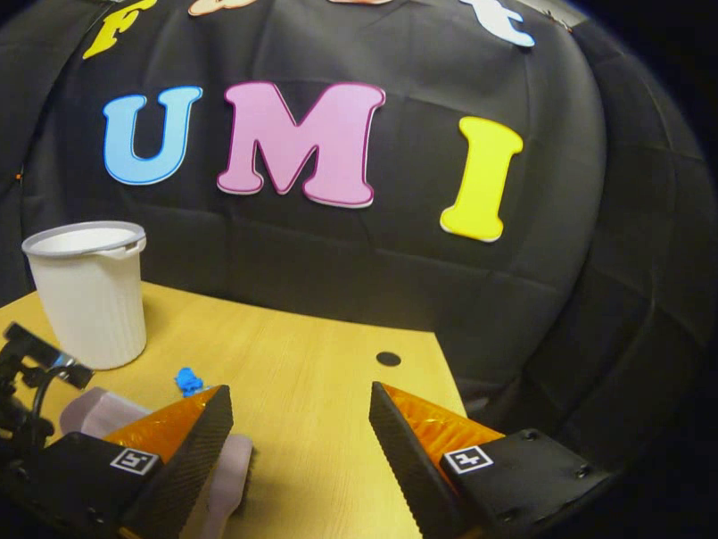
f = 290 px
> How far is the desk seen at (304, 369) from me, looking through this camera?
About 50.1 cm from the camera.
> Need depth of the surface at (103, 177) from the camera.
Looks like 51.9 cm.
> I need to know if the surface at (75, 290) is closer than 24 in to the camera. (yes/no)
yes
